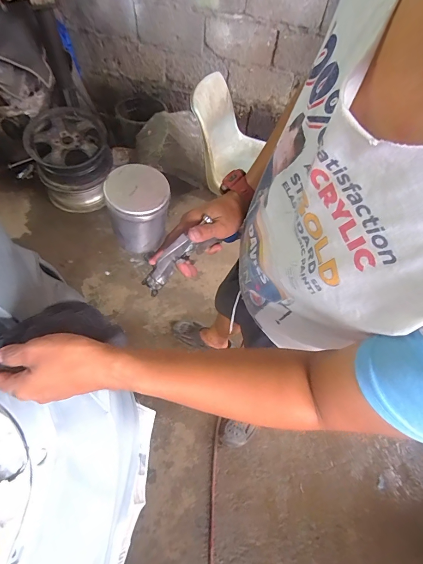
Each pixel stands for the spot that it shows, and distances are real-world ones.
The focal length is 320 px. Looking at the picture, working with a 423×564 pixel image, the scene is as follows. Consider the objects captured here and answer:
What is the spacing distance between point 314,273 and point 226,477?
46.04 inches

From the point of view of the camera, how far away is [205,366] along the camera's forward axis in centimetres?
34.4

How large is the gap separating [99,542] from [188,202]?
1633 mm

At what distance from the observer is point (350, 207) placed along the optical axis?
9.80 inches

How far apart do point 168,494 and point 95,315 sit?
1065 millimetres

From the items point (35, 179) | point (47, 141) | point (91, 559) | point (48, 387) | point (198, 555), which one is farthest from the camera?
point (35, 179)

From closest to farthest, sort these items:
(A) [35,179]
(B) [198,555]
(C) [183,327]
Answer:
(B) [198,555] < (C) [183,327] < (A) [35,179]

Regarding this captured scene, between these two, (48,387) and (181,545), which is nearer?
(48,387)

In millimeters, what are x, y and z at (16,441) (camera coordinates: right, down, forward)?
(-312, 256, 509)

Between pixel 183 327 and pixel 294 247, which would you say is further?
pixel 183 327

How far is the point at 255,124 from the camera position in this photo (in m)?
2.164

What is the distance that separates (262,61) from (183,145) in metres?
0.701

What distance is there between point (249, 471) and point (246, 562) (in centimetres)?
26.6

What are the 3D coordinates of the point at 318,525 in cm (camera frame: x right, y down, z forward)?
(38.7, 88.3, 115.0)

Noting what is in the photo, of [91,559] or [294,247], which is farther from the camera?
[91,559]

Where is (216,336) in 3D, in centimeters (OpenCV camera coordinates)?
(2.3, 23.0, 134.7)

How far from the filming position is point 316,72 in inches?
11.70

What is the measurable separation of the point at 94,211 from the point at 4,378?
168.1 cm

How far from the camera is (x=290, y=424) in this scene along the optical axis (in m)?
0.335

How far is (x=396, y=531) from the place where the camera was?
1153mm

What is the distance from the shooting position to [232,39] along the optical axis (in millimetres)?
1811

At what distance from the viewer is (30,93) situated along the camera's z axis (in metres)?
1.784

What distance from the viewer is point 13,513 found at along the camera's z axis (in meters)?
0.490
